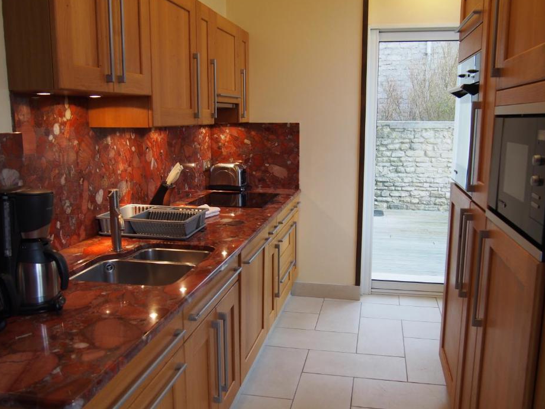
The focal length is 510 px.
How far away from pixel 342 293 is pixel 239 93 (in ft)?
5.83

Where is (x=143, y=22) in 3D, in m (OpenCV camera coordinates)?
(-0.55, -0.77, 2.19)

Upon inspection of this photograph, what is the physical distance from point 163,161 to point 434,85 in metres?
2.19

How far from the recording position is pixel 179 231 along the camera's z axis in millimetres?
2409

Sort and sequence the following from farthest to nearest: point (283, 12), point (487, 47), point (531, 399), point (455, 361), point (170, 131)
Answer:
1. point (283, 12)
2. point (170, 131)
3. point (455, 361)
4. point (487, 47)
5. point (531, 399)

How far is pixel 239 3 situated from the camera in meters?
3.97

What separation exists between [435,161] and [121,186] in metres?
2.55

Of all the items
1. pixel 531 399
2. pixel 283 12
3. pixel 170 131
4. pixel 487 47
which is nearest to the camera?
pixel 531 399

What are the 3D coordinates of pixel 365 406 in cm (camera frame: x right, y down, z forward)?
(48, 105, 266)

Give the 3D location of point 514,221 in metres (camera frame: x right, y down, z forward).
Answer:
(0.72, 0.05, 1.52)

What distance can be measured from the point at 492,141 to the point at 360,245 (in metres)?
2.32

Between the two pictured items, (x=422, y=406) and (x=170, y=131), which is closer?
(x=422, y=406)

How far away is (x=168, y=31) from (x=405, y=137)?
2.28m

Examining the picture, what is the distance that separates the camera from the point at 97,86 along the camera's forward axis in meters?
1.88

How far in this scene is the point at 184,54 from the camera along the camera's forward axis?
8.76 ft

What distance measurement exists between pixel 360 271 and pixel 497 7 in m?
2.65

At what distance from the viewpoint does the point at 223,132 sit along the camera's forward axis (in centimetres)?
413

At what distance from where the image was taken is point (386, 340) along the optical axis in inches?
135

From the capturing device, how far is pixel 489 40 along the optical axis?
6.28 feet

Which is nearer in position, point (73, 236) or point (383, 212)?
point (73, 236)

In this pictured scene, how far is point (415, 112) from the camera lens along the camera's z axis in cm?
404

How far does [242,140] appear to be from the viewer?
4.13 m
